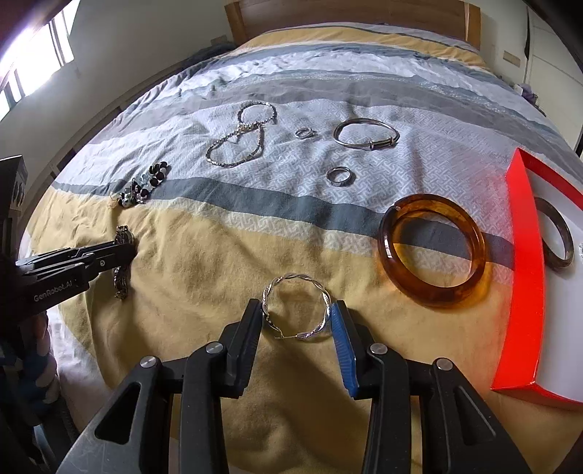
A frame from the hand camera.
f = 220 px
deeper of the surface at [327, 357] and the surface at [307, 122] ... The surface at [307, 122]
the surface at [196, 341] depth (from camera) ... 108 mm
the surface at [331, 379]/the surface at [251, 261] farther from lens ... The surface at [251, 261]
